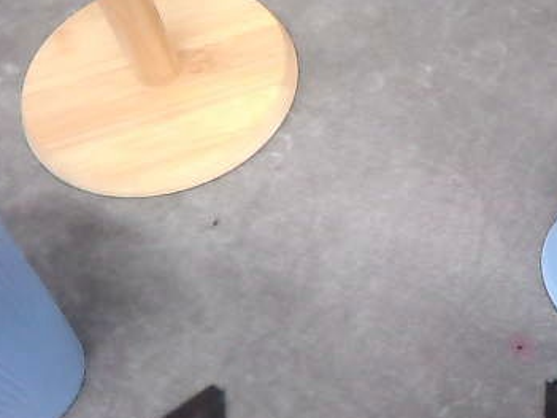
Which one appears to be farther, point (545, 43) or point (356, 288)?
point (545, 43)

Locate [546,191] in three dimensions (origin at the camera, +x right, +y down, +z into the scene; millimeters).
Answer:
(131, -9, 340)

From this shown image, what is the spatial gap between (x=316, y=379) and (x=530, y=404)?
3.61 inches

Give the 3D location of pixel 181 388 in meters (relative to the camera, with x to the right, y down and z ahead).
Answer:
(-0.042, 0.078, 0.320)

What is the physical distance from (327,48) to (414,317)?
0.177 m

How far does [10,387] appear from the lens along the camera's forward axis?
28.0 centimetres

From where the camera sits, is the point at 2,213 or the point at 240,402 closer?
the point at 240,402

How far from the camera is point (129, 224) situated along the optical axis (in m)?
0.373

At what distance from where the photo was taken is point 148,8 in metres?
0.360

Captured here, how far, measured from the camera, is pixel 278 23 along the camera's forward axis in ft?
1.371

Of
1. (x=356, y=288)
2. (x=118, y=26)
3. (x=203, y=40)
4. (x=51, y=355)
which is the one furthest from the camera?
(x=203, y=40)

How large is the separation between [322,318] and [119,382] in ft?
0.304

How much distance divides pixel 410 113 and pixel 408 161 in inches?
1.26

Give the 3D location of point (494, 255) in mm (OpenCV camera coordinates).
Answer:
(101, 21, 326)

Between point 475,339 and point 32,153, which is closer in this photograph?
point 475,339

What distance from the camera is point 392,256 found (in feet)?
1.102

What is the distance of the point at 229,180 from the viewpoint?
0.377 meters

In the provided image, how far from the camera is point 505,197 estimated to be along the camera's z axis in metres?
0.342

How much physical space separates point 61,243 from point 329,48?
180 millimetres

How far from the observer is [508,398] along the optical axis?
0.288 metres

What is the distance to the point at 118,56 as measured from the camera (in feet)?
1.378

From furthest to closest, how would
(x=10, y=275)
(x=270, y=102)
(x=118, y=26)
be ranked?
1. (x=270, y=102)
2. (x=118, y=26)
3. (x=10, y=275)

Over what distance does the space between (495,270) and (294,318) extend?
96 mm
